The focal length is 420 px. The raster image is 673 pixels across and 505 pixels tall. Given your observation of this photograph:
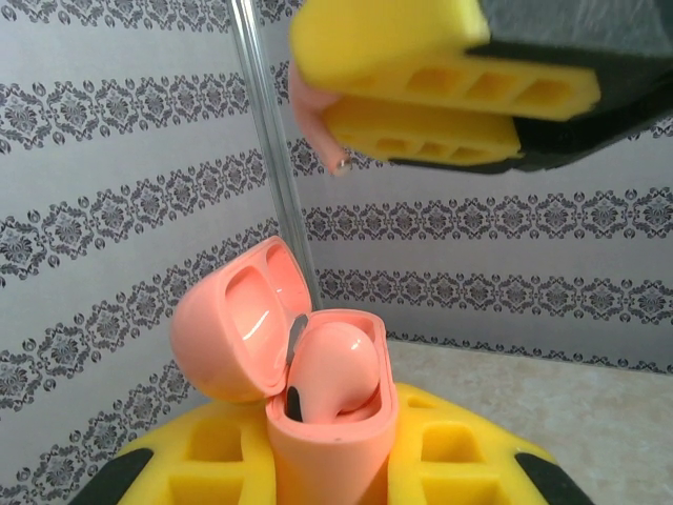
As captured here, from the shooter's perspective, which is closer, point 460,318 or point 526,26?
point 526,26

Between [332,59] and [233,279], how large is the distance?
4.9 centimetres

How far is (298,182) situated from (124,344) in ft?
1.386

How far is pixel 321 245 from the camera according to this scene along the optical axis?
842mm

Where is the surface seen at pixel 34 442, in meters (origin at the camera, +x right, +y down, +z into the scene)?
(-0.340, 0.215, 0.471)

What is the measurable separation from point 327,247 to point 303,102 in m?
0.736

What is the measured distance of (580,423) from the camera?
49.9 cm

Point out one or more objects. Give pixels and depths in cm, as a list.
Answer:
- open coral charging case (334,447): 5.7 cm

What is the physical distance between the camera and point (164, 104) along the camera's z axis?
2.007 feet

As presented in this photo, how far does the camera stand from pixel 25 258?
18.26 inches

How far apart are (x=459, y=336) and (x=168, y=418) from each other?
1.674 feet

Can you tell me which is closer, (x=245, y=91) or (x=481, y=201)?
(x=481, y=201)

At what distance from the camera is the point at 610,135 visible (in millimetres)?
108

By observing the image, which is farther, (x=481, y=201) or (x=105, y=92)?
(x=481, y=201)

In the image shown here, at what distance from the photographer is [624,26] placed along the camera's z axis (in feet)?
0.227

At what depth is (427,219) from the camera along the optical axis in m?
0.704

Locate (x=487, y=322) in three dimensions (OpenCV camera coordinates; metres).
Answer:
(0.276, 0.116, 0.721)

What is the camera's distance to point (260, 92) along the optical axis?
0.748m
